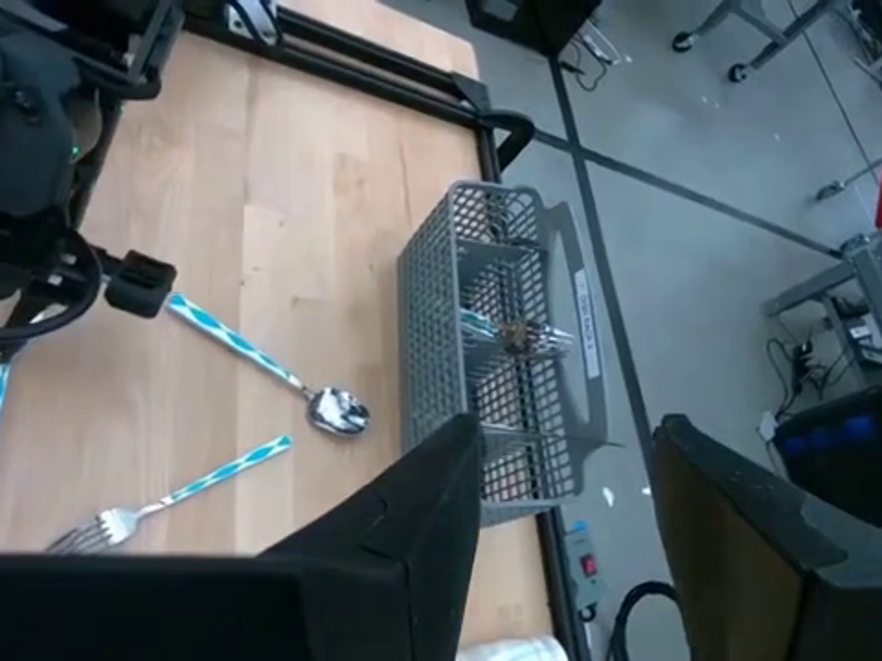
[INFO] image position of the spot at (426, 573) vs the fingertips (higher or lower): lower
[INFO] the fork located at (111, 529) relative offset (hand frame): left: 29.6 centimetres, down: 22.1 centimetres and forward: 24.5 centimetres
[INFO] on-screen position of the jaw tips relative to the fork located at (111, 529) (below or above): above
